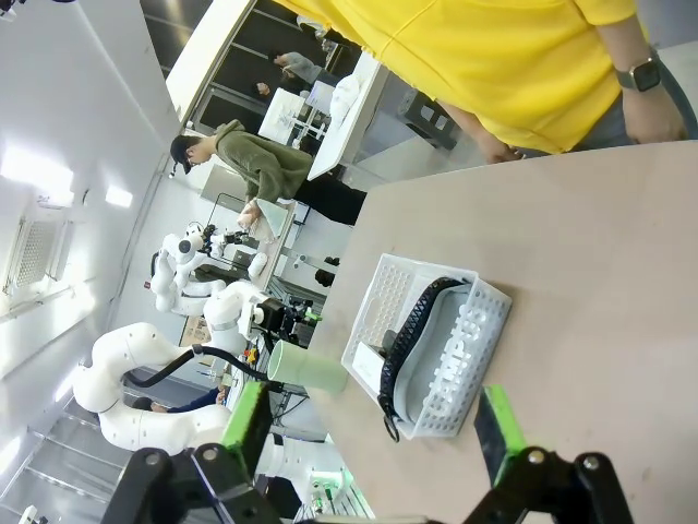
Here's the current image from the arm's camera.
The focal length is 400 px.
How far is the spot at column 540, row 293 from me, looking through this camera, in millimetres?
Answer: 367 mm
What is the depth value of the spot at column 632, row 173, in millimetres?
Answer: 286 mm
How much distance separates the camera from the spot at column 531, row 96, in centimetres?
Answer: 38.6 cm
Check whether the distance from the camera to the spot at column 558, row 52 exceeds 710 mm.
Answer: no
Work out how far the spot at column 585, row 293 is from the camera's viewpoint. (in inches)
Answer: 12.4 in
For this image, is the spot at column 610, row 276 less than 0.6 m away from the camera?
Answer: yes
